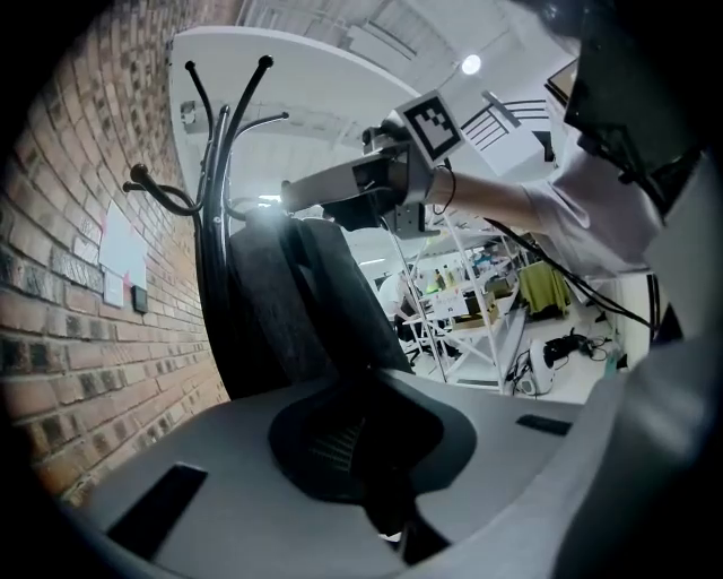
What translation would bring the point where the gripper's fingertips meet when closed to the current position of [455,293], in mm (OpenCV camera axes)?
(773, -8, 1207)

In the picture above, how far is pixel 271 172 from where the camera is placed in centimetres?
155.8

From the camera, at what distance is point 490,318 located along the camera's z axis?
1.25 meters

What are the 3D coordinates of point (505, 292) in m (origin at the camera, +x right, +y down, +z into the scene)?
(1.981, 0.060, 1.950)

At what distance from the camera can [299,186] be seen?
0.14 meters

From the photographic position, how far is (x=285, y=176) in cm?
169.8

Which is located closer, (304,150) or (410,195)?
(410,195)

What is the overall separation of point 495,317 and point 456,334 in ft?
1.27

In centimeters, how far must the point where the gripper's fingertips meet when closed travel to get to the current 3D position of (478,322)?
159.3

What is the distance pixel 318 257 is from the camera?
130 mm

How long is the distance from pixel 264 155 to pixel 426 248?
6.114 feet

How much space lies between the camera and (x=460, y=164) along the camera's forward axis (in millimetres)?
2355

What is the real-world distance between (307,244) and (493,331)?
153.1 centimetres

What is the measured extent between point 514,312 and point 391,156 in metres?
3.08

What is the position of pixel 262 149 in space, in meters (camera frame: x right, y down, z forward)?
(-0.963, -1.340, 1.240)

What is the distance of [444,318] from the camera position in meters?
1.46

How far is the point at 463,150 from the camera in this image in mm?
2045

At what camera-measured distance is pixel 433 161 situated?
129 millimetres

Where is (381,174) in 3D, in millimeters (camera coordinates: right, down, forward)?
(18, -106, 142)

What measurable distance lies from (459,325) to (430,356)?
1.24 m

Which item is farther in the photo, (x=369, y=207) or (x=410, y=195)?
(x=369, y=207)

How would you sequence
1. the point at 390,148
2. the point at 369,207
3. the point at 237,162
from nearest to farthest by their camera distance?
the point at 390,148 < the point at 369,207 < the point at 237,162

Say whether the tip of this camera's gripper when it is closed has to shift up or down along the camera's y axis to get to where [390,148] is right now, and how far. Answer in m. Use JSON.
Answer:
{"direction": "up", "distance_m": 0.178}

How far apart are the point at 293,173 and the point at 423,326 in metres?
2.46

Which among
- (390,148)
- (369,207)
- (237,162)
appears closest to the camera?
(390,148)

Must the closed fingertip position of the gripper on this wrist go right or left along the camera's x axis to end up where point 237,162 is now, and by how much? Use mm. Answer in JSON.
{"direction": "left", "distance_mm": 1242}
